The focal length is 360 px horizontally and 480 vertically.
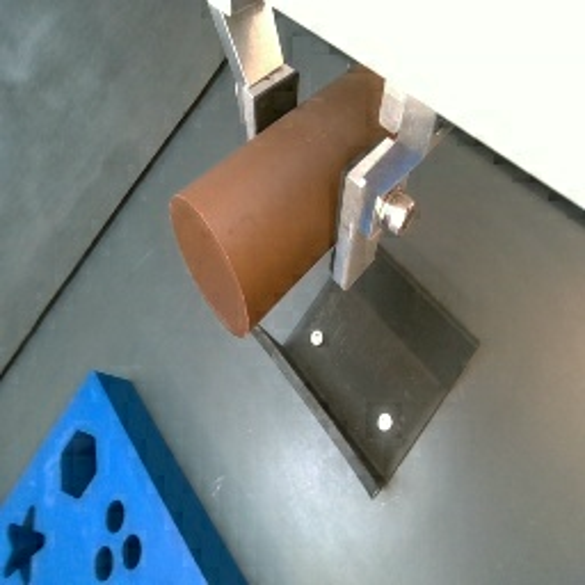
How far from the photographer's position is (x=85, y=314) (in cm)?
41.5

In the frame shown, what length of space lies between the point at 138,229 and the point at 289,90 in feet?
1.075

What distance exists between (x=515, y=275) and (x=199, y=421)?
28.7cm

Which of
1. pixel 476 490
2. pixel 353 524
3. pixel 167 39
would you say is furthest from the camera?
pixel 167 39

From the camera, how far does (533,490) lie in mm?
245

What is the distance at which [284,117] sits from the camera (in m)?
0.134

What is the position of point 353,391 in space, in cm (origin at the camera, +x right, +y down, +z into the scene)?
(5.5, 5.9, 29.3)

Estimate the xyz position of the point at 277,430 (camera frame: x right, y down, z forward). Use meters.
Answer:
(-0.007, 0.089, 0.312)

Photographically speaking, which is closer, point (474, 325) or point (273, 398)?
point (474, 325)

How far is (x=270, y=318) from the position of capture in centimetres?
33.9

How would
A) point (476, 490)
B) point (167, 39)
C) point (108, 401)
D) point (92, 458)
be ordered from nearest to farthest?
1. point (476, 490)
2. point (108, 401)
3. point (92, 458)
4. point (167, 39)

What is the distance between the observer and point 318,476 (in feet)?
0.960

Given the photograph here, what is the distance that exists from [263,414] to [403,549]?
0.444 feet

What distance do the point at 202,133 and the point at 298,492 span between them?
31.6 centimetres

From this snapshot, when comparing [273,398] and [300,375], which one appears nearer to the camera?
[300,375]

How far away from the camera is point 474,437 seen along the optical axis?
264mm

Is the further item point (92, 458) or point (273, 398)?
point (92, 458)

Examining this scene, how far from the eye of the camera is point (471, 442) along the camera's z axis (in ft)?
0.866

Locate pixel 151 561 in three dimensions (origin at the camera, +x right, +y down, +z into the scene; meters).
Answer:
(-0.100, 0.150, 0.267)

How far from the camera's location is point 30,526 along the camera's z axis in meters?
0.320

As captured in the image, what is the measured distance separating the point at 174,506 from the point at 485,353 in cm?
26.0

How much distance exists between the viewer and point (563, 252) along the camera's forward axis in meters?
0.275

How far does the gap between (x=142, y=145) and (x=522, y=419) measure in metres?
0.431
